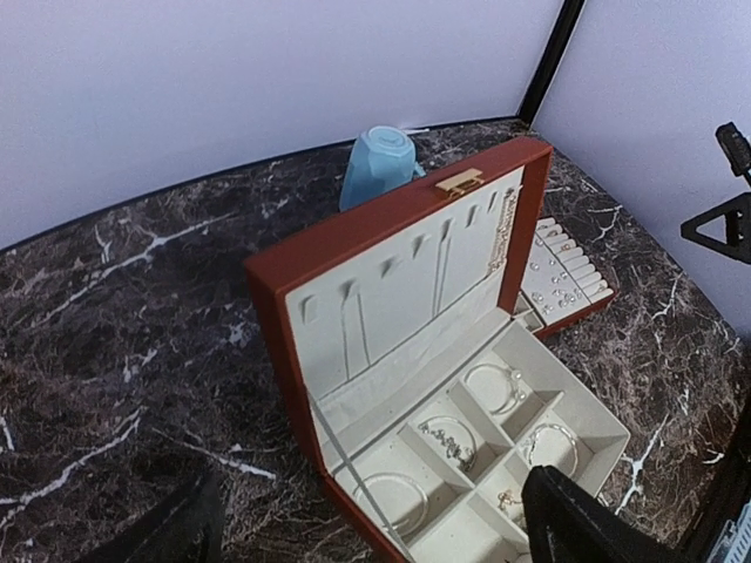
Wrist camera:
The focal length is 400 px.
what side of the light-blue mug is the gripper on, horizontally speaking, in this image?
Left.
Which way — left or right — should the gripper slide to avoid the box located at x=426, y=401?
Left.
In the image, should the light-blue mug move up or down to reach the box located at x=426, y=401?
Down.
